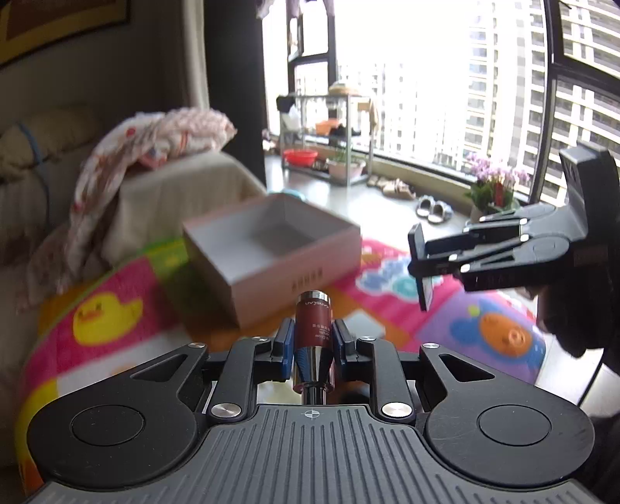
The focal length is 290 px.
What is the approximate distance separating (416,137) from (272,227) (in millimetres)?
2187

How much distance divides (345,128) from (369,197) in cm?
60.4

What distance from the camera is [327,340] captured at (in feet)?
0.407

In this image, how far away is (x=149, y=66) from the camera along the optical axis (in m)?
0.844

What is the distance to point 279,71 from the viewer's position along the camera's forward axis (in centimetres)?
292.0

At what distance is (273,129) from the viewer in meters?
3.468

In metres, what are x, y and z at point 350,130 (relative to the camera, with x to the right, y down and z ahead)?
(0.302, -0.955, 2.041)

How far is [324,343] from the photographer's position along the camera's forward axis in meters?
0.122

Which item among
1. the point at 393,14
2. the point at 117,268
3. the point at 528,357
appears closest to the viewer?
the point at 528,357

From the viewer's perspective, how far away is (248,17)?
84.7cm

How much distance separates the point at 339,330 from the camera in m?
0.123

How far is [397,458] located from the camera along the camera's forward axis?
4.4cm

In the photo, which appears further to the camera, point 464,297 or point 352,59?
point 352,59

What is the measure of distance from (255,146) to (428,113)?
1.712 m

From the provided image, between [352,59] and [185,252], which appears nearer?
[185,252]

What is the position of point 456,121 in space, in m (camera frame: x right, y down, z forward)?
(1.172, -1.075, 1.932)

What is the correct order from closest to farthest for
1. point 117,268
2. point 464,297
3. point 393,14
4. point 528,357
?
point 528,357 → point 464,297 → point 117,268 → point 393,14

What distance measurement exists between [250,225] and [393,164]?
199.5 cm

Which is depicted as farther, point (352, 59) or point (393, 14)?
point (352, 59)

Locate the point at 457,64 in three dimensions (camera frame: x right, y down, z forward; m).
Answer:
(1.152, -1.496, 1.682)

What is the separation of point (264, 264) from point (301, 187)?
77.91 inches

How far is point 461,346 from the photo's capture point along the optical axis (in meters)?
0.280

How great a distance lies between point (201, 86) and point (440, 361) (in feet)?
3.005
